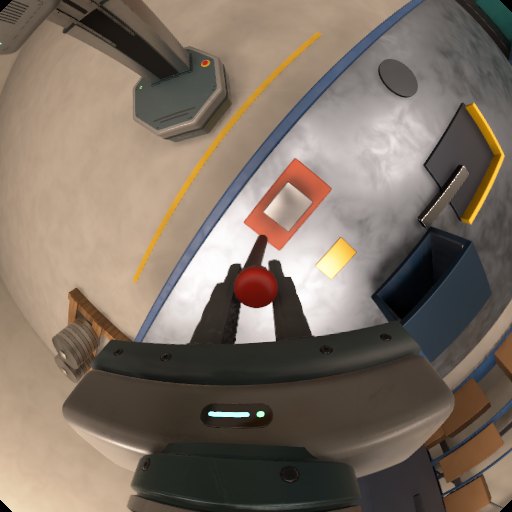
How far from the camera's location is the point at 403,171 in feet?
1.122

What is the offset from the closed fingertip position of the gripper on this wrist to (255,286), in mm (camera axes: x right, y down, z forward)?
(0, 1, -87)

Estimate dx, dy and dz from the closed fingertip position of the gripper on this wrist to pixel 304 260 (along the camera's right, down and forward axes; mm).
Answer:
(99, -7, 218)

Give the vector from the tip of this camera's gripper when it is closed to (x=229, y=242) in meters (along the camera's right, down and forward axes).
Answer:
(-0.054, -0.044, 0.224)

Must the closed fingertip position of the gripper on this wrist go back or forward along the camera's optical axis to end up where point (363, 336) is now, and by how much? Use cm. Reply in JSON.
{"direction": "back", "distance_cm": 13.9}

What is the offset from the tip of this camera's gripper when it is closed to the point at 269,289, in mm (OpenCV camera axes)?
(8, 2, -88)

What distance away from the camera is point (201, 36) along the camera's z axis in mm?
885

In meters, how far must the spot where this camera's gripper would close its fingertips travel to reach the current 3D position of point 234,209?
0.233

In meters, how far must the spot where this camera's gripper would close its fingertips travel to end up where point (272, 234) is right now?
0.160

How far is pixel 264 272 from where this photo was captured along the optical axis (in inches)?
4.71

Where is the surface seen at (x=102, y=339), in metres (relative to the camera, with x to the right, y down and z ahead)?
(-1.735, 0.944, 1.842)

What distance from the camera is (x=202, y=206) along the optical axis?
1.274m

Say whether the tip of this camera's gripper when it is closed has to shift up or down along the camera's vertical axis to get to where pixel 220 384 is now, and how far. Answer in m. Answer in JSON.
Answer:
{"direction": "down", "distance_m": 0.024}

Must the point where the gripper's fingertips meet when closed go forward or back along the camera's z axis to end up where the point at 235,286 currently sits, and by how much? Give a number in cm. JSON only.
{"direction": "back", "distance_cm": 8.4}

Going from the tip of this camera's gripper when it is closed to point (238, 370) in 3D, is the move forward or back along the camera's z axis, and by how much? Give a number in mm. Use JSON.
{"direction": "back", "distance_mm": 146}

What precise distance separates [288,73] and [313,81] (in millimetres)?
160

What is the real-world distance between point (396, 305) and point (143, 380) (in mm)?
520

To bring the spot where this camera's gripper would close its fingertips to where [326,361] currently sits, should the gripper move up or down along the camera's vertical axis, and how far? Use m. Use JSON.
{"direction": "down", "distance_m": 0.018}

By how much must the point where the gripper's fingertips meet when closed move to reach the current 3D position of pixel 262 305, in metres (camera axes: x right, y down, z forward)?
(0.004, 0.013, -0.084)

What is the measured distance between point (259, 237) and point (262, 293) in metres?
0.175
